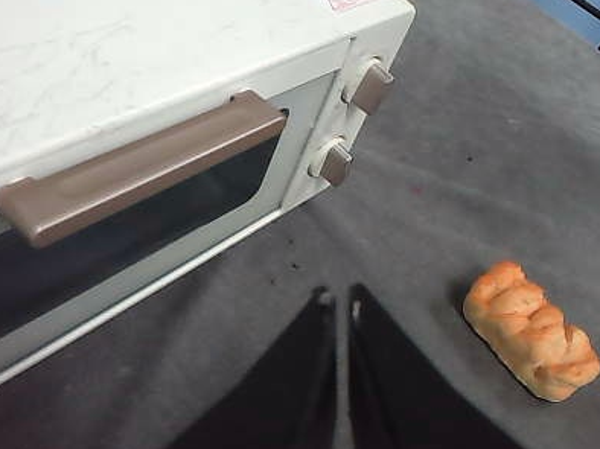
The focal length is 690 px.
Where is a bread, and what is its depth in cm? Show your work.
Location: (550, 356)
Endpoints: (503, 360), (557, 308)
Size in the image = √((557 − 503)² + (360 − 308)²) = 75 px
True size ≈ 5.6 cm
Distance = focal length × true size / size in the image = 690 × 5.6 / 75 = 51.5 cm
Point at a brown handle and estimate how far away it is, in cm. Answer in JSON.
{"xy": [52, 207], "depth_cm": 26.4}
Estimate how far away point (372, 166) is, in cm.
64.4
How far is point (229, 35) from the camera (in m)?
0.359
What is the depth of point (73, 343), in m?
0.430
